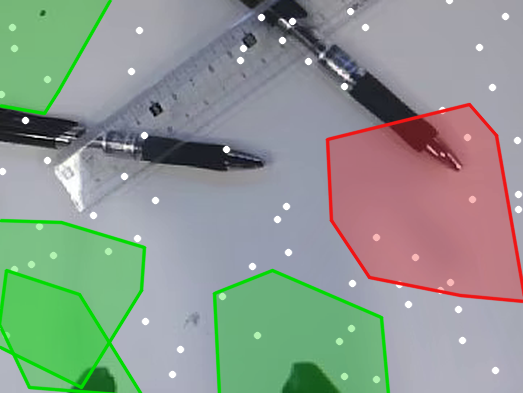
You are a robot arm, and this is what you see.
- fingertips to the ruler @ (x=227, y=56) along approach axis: 0.208m.
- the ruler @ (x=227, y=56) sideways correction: 0.018m to the right.
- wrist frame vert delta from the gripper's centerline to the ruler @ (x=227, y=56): 0.019m up.
